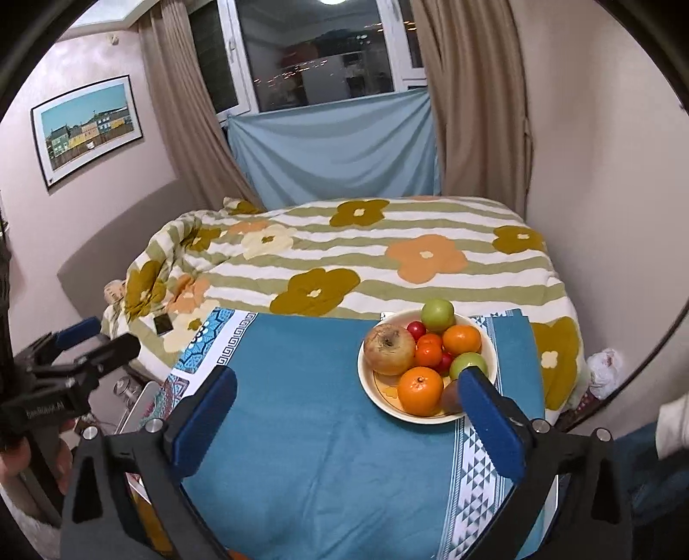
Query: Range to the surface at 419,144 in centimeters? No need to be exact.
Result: 132
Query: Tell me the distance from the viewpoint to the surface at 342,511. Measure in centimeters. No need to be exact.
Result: 24
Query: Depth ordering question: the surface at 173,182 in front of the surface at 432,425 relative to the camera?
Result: no
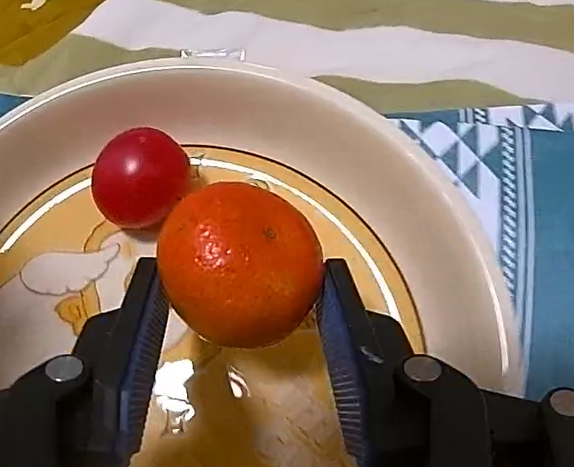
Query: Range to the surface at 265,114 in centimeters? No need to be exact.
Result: 16
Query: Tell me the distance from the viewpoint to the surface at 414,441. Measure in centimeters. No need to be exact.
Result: 7
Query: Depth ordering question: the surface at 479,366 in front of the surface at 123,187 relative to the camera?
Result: yes
